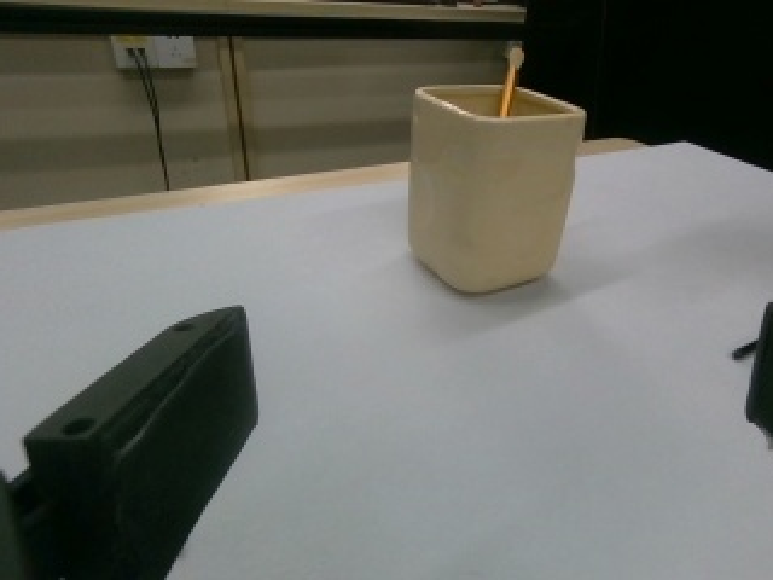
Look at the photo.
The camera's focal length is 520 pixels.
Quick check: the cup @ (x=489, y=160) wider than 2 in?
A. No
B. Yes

B.

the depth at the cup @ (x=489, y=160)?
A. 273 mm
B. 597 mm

A.

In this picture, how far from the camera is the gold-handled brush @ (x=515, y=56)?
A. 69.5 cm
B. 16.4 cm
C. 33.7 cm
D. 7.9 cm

C.

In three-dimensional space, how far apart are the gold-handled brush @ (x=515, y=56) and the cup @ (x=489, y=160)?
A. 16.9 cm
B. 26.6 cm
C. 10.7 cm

C.

